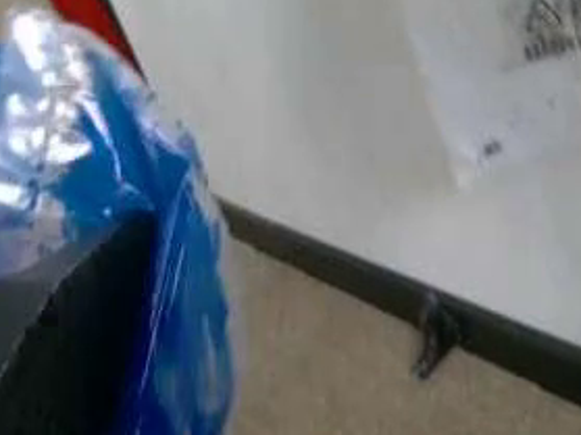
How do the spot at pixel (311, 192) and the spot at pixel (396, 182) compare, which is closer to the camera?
The spot at pixel (396, 182).
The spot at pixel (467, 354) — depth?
64.1 centimetres.
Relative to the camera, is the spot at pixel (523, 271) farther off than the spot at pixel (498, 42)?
Yep.
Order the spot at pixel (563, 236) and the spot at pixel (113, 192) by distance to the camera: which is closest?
The spot at pixel (113, 192).
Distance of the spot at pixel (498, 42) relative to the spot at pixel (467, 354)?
32.3 centimetres.
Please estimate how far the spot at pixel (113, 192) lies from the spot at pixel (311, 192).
64.5 centimetres.
